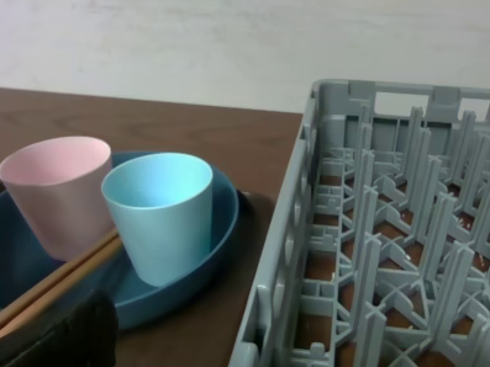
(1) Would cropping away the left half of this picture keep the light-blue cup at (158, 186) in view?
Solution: no
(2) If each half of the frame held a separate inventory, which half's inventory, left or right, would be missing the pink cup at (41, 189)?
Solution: right
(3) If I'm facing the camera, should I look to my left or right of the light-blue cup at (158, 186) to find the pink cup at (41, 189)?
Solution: right
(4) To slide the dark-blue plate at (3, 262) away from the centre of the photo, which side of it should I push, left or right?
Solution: right
